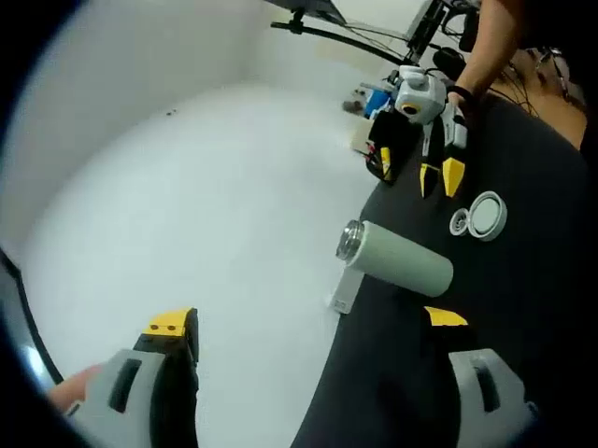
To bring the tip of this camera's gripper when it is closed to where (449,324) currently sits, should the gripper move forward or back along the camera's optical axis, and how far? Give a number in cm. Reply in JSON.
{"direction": "back", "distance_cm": 5.3}

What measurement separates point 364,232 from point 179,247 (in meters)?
0.626

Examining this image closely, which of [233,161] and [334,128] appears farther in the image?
[334,128]

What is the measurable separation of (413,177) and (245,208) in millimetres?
613

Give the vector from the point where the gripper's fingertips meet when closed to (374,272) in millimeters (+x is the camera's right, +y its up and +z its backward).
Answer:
(86, -7, -94)

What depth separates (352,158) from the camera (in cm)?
124.3

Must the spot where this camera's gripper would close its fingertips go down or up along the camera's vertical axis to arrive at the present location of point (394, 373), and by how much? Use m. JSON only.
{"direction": "down", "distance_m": 0.178}

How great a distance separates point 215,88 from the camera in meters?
1.668

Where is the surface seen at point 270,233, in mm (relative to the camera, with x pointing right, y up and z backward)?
(-122, -37, -722)

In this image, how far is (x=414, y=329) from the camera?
233mm

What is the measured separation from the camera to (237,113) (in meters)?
1.314

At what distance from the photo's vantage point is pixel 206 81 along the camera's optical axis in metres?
1.507

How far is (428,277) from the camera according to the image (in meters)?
0.207

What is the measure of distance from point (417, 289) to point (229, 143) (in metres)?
1.144

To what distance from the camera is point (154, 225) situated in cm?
60.3

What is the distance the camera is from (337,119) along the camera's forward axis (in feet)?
5.526

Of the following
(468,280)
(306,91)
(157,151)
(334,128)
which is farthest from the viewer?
(306,91)

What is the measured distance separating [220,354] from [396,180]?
29.38 inches

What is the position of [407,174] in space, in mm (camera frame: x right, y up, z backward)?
(302, 144, -501)

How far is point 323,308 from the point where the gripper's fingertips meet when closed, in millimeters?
522

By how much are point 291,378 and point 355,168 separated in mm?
1132

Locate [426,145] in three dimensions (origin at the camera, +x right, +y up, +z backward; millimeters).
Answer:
(201, 129, -258)

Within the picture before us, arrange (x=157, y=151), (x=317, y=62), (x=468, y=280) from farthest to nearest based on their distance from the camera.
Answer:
1. (x=317, y=62)
2. (x=157, y=151)
3. (x=468, y=280)

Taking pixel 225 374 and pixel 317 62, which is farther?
pixel 317 62

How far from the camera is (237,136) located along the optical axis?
1093 millimetres

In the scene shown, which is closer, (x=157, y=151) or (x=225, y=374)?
(x=225, y=374)

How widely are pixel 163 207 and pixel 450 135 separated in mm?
908
